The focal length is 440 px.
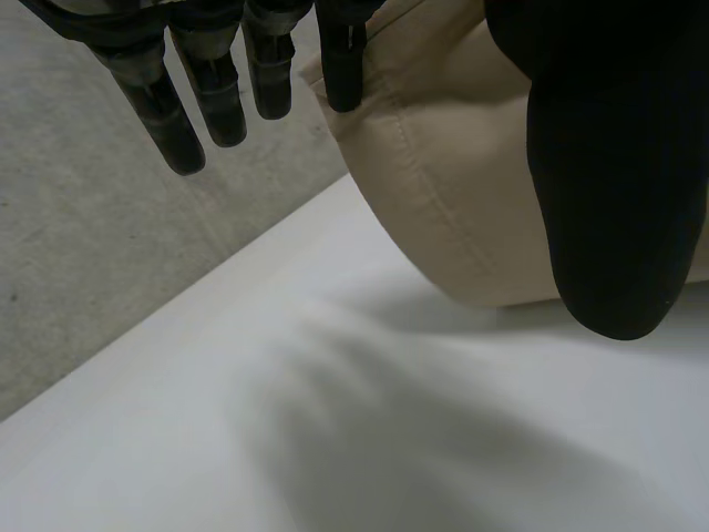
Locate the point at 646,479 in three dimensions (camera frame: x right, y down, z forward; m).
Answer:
(0.082, 0.059, 0.121)

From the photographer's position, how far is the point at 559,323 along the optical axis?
0.186 metres

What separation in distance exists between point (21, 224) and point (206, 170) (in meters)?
0.204

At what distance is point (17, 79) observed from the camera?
43.8 centimetres

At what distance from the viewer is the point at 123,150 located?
1.627ft

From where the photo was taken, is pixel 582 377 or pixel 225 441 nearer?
pixel 582 377

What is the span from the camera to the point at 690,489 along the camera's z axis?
115mm

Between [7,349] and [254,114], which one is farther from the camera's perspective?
[254,114]

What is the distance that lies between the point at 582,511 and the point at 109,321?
0.522 metres

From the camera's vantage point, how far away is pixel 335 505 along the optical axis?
0.162 m

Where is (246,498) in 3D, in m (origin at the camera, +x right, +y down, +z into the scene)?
(-0.047, 0.099, 0.186)

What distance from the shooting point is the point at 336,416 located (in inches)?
8.02

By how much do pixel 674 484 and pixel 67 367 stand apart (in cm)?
55.7

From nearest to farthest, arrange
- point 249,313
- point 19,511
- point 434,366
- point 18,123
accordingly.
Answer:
point 434,366
point 19,511
point 249,313
point 18,123

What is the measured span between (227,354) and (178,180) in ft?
0.993

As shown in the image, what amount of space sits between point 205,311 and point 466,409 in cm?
31.8

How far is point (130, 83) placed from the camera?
4.26 inches

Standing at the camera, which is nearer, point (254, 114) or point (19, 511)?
point (19, 511)

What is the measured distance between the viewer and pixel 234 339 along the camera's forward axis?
1.090 ft

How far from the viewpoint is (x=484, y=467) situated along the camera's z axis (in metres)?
0.147

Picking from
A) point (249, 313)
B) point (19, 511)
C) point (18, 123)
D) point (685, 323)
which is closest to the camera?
point (685, 323)

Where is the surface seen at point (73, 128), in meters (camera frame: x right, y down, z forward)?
(-0.306, -0.154, 0.468)

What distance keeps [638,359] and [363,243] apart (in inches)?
9.55
